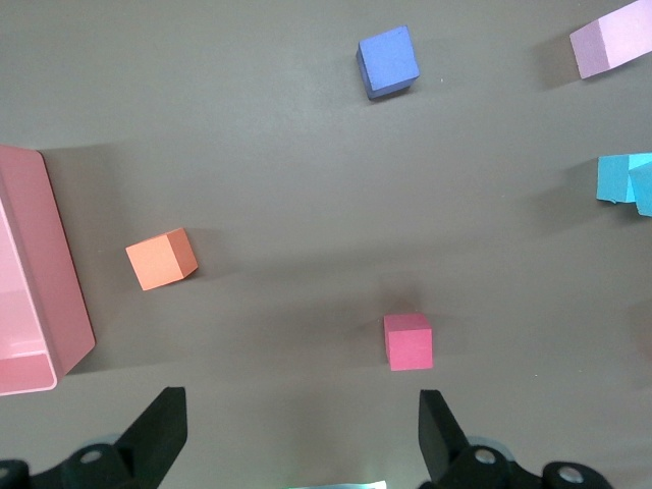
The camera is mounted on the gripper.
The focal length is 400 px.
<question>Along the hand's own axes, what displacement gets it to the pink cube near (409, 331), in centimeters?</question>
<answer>11.6 cm right, then 8.0 cm down, then 35.7 cm forward</answer>
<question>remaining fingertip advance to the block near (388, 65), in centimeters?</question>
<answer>roughly 32.0 cm</answer>
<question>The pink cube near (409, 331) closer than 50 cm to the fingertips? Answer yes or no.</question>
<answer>yes</answer>
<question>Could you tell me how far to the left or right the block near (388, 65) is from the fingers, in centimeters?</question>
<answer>7.9 cm right</answer>
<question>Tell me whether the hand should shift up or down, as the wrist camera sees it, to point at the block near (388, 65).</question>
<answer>up</answer>
